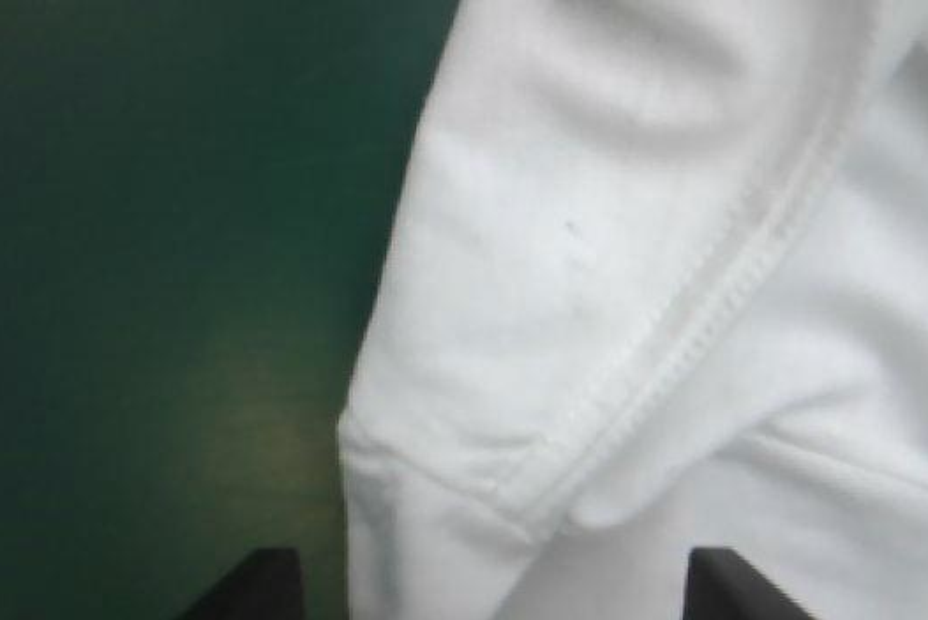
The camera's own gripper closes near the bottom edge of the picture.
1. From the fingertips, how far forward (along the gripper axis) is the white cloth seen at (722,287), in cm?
Estimated 2.5 cm.
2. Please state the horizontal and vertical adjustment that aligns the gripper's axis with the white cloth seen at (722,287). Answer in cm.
You'd move 3.3 cm right and 3.9 cm up.
